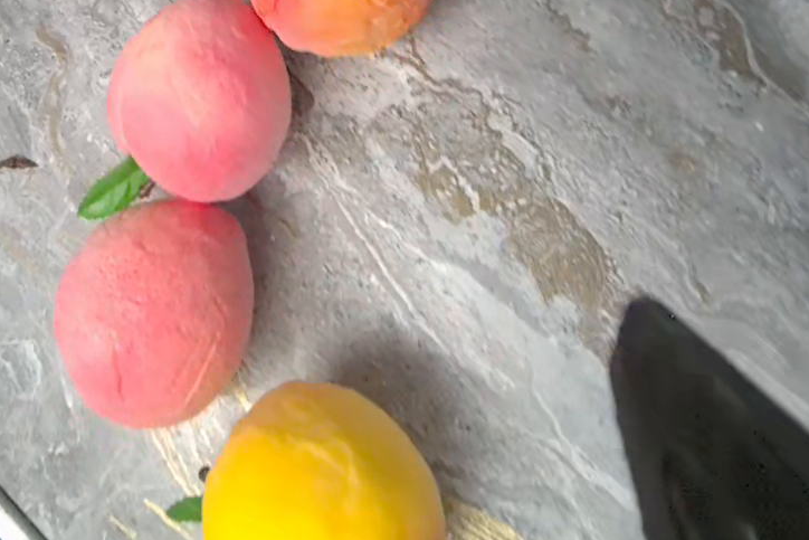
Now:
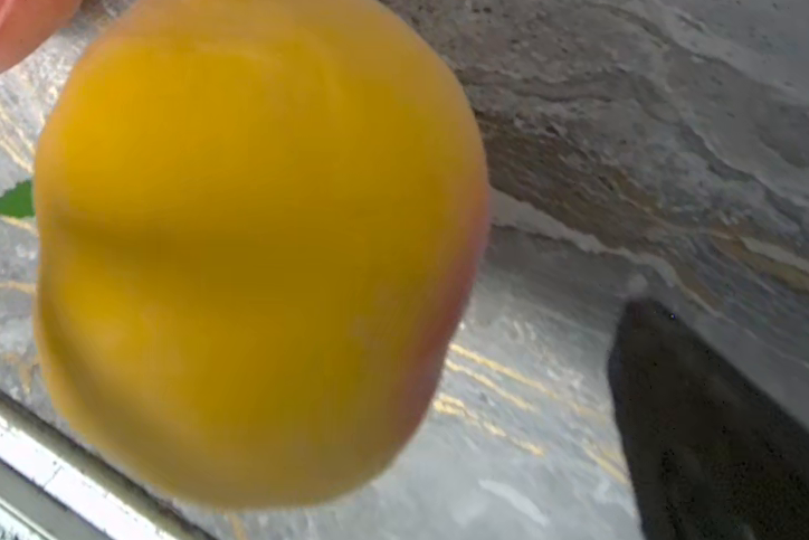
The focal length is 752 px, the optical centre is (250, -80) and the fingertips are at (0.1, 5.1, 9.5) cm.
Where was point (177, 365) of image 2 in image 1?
out of view
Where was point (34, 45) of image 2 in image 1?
[201, 409]
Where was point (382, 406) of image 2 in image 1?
out of view
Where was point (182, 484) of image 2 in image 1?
out of view
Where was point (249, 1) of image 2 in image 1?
[320, 417]
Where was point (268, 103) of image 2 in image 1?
[321, 488]
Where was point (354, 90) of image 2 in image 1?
[376, 492]
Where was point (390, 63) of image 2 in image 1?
[398, 476]
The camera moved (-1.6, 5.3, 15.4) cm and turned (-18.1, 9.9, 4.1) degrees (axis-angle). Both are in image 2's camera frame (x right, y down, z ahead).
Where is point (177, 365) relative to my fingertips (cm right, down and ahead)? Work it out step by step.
In image 1: out of view, so can't triangulate
Estimated depth: about 9.9 cm
Right of the camera: about -1.0 cm
Down from the camera: about 5.5 cm
Offset = (right, down, depth) - fingertips = (-1.0, 5.5, 9.9) - (0.1, 5.1, 9.5) = (-1.1, 0.4, 0.4) cm
Would the fingertips close on that exact spot? yes
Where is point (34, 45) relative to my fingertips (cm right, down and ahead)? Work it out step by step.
In image 1: (201, 409)
Lens distortion: small, but non-square pixels can throw off triangulation
Estimated depth: about 15.2 cm
Right of the camera = (x - centre x) * depth / focal length = (34 - 250) * 15.2 / 752 = -4.4 cm
Down from the camera = (y - centre y) * depth / focal length = (45 - (-80)) * 15.2 / 752 = 2.5 cm
Offset = (right, down, depth) - fingertips = (-4.4, 2.5, 15.2) - (0.1, 5.1, 9.5) = (-4.5, -2.6, 5.7) cm
Would the fingertips close on that exact spot? no
